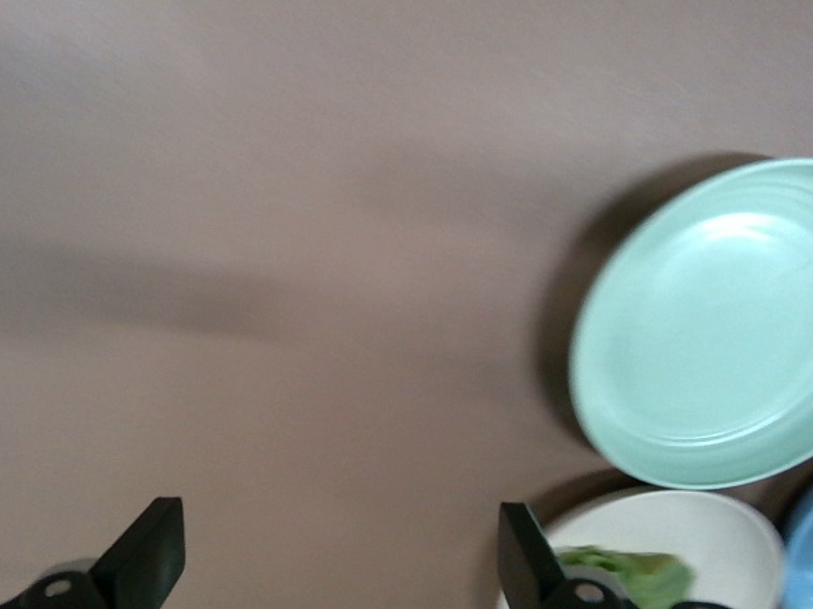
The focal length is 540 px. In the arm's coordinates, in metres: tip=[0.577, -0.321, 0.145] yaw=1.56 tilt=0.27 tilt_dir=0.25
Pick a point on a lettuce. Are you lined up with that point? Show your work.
Lettuce: at (627, 569)
Spot straight below the gripper: (337, 345)
Offset right in the image ≈ 0.195 m
Offset up in the image ≈ -0.175 m
Image right, in the arm's axes = (cos(yaw), sin(yaw)) = (cos(1.56), sin(1.56)) = (0.011, 1.000)
Image up, in the arm's axes = (-sin(yaw), cos(yaw)) = (-1.000, 0.011)
Move = offset right · image right + offset up · image up = 0.195 · (0.011, 1.000) + (-0.175) · (-1.000, 0.011) = (0.177, 0.193) m
New position = tip + move = (0.577, -0.321) + (0.177, 0.193) = (0.754, -0.128) m
Length of the move = √(0.177² + 0.193²) = 0.262 m
Lined up (within 0.02 m)? 0.262 ≥ 0.02, so no
